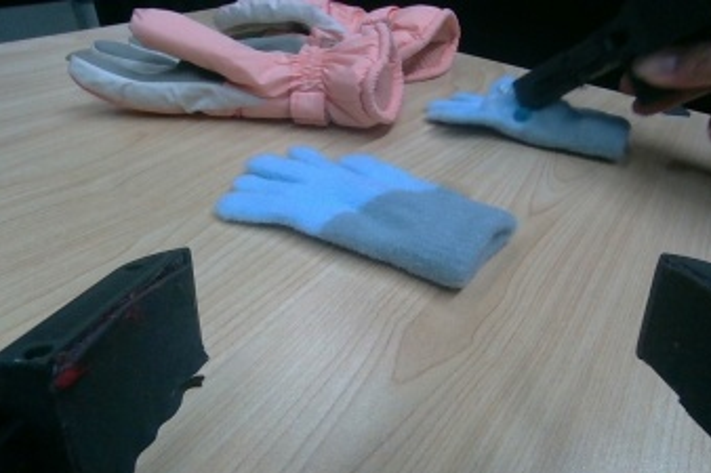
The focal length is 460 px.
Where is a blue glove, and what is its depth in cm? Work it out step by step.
Pixel: (350, 200)
Endpoints: (246, 172), (500, 249)
Span in the image = √((500 - 246)² + (249 - 172)²) = 265 px
Actual span ≈ 13.2 cm
Distance from the camera = focal length · actual span / span in the image = 460 · 13.2 / 265 = 22.9 cm
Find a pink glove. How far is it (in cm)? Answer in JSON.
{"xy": [329, 85], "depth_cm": 27.3}
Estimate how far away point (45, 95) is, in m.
0.320
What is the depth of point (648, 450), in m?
0.138
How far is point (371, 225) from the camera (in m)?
0.201
